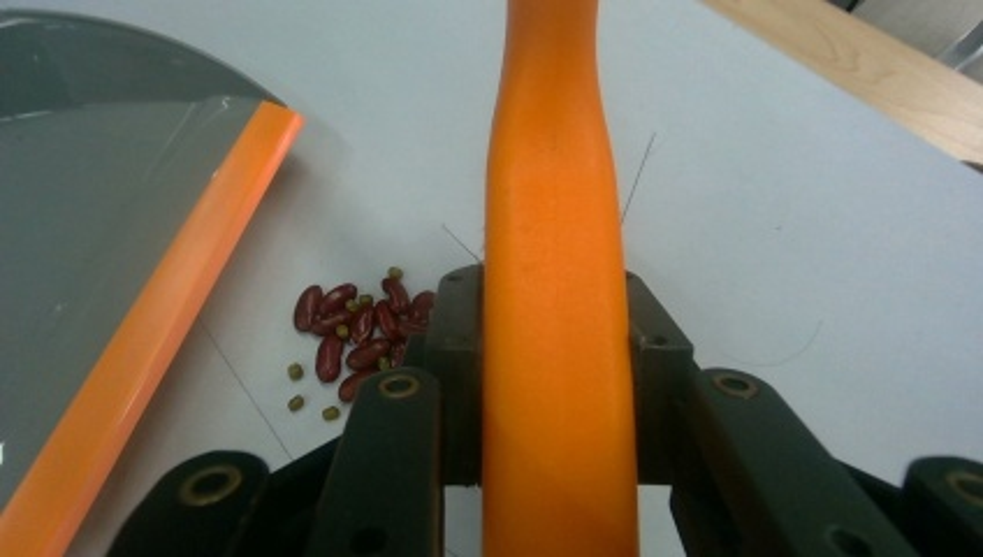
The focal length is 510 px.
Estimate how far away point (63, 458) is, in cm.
13.6
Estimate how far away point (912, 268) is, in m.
0.20
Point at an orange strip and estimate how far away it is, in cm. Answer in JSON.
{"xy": [45, 509], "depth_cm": 13.0}
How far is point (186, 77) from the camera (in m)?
0.21
